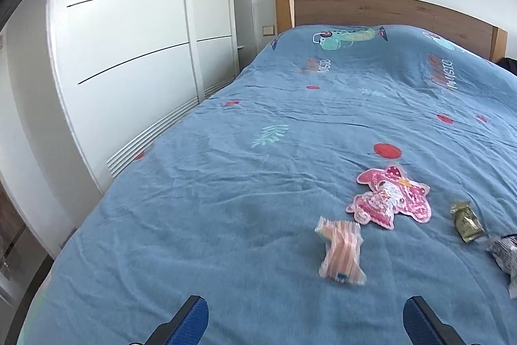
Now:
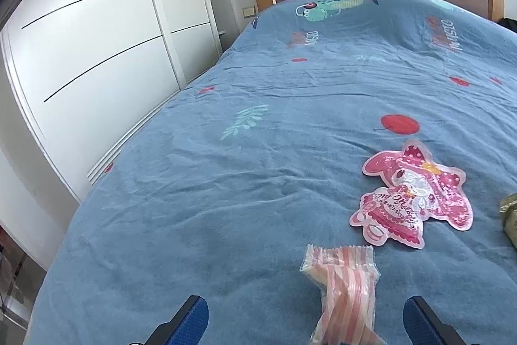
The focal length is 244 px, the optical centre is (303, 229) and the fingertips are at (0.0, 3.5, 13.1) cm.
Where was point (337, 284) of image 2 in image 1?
[338, 236]
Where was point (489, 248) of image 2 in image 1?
[440, 235]
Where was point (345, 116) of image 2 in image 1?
[347, 141]
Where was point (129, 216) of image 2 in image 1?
[173, 194]
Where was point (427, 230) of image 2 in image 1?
[396, 219]
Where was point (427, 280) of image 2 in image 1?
[393, 247]
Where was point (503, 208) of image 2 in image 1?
[453, 210]
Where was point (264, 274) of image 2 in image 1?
[290, 234]
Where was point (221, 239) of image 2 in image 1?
[258, 212]
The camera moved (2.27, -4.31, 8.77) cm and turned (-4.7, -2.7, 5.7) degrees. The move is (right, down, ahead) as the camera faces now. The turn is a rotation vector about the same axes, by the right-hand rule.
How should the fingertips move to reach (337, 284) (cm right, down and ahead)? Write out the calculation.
In image 1: (338, 236)
Lens distortion: small
Without the rotation = (338, 236) rotated by (4.7, 2.7, -5.7) degrees = (349, 212)
Shift in y = 212 - 284 = -72 px
Pixels from centre = 212 - 229 = -17 px
Depth = (focal length * move down - pixels from centre * move ahead) / shift = (244 * (-4.31) - (-17) * 8.77) / (-72) = (-1051.64 - (-149.09)) / (-72) = -902.55 / (-72) = 12.5 cm
Right of the camera = (x - centre x) * depth / focal length = (337 - 303) * 12.5 / 244 = 1.7 cm
Down from the camera = (y - centre y) * depth / focal length = (284 - 229) * 12.5 / 244 = 2.8 cm
Offset = (right, down, depth) - fingertips = (1.7, 2.8, 12.5) - (0.0, 3.5, 13.1) = (1.7, -0.7, -0.6) cm
Between the fingers? yes
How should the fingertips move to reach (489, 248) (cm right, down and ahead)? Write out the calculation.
In image 1: (440, 235)
Lens distortion: too large to triangulate
Depth by eye ≈ 14.2 cm
Right of the camera ≈ 13.9 cm
Down from the camera ≈ 1.4 cm
Offset = (right, down, depth) - fingertips = (13.9, 1.4, 14.2) - (0.0, 3.5, 13.1) = (13.9, -2.1, 1.1) cm
Between the fingers? no
